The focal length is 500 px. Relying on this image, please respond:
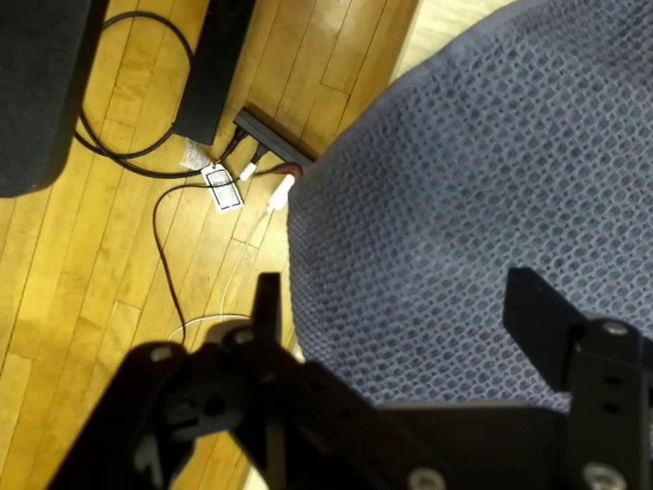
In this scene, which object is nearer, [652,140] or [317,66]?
[652,140]

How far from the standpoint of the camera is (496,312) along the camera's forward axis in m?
0.191

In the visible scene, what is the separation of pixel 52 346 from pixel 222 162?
50.9 centimetres

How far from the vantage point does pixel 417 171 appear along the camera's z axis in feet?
0.601

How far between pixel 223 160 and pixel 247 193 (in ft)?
0.250

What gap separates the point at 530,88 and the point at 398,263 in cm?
7.7

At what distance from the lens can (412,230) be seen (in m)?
0.186

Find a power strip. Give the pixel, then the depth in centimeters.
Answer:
(273, 138), 86.7 centimeters

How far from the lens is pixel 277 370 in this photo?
0.101 m

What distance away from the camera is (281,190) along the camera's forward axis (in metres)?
0.918

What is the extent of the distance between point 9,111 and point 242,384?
0.461 feet

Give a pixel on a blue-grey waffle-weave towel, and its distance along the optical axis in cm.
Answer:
[474, 171], 18.2 cm

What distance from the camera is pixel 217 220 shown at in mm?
937

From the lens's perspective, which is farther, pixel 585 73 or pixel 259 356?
pixel 585 73

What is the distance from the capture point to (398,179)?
18.5 centimetres

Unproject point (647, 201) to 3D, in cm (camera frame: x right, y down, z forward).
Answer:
(11.8, -1.6, 18.9)

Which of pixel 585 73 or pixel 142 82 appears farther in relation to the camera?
pixel 142 82

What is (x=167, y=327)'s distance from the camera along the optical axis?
0.978 m

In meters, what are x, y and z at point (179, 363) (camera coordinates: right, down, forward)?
(-0.031, 0.025, 0.104)
